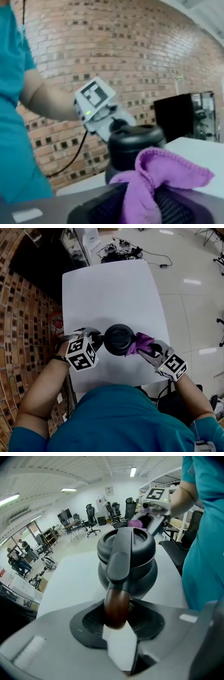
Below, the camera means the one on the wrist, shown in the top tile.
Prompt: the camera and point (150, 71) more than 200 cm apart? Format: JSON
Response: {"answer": false}

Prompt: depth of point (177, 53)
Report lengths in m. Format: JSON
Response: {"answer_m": 1.040}

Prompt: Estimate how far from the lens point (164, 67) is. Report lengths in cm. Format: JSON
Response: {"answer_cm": 96.7}

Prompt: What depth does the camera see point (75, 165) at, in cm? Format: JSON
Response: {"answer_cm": 70.8}

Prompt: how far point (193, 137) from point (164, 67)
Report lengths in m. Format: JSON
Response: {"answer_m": 0.774}

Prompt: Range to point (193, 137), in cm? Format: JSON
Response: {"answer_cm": 51.8}

